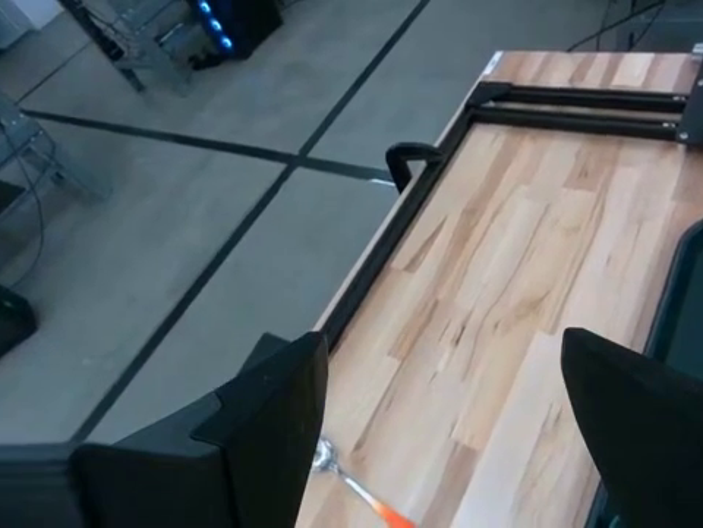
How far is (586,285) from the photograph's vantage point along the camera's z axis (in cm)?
52.7

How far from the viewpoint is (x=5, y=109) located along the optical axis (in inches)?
108.68

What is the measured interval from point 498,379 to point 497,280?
13.0 centimetres

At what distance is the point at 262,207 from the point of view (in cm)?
232.9

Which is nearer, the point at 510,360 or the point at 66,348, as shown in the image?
the point at 510,360

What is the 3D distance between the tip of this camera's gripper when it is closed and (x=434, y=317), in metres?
0.487

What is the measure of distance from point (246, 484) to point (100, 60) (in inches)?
214.07

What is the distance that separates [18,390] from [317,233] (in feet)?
4.874

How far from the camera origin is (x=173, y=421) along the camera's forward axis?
0.068 metres

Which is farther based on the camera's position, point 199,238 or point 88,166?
point 88,166

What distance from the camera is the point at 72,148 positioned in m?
3.616

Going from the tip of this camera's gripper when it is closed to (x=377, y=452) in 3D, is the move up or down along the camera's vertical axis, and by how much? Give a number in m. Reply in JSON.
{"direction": "down", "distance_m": 0.185}

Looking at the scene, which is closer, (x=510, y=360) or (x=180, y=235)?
(x=510, y=360)

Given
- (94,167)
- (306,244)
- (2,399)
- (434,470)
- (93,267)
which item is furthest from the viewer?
(94,167)

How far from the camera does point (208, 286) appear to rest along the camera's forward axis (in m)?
2.137

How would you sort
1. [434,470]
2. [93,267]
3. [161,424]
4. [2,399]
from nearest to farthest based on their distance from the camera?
[161,424]
[434,470]
[2,399]
[93,267]

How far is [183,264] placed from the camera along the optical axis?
7.552 feet

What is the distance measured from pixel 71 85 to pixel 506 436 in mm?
5118

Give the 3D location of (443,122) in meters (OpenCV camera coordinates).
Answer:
(0.436, -0.666, 2.210)

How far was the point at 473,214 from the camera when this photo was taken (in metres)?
0.656

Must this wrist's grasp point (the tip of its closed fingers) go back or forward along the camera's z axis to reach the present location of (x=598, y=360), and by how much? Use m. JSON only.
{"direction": "back", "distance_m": 0.023}

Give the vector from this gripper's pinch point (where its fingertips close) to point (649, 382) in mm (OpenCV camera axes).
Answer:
(27, -1, -36)

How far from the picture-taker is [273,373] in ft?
0.274

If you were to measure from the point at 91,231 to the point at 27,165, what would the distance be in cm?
88.4

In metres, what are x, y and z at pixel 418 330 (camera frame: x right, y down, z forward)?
(0.084, 0.083, 0.583)

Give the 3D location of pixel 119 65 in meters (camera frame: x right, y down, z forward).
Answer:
(-1.685, -1.453, 3.655)

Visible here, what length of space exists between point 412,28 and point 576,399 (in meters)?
3.131
